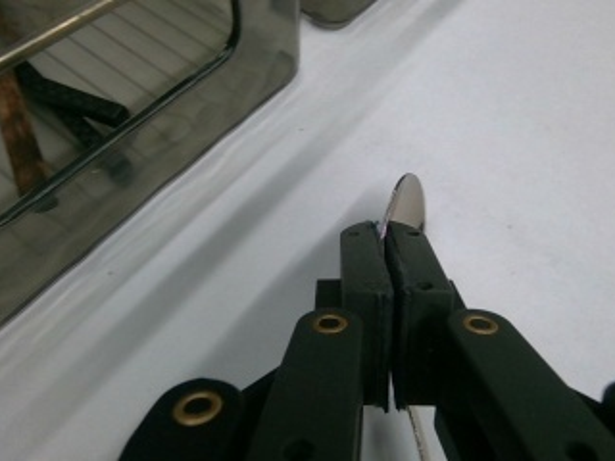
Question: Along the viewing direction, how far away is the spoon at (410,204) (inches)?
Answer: approximately 4.8 inches

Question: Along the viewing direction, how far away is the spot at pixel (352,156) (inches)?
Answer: approximately 5.8 inches

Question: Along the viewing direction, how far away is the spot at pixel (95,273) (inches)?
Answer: approximately 5.0 inches

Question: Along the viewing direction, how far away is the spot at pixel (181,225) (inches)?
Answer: approximately 5.3 inches

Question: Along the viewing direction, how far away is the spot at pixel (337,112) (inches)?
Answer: approximately 6.2 inches

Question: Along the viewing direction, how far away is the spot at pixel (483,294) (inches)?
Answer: approximately 5.0 inches

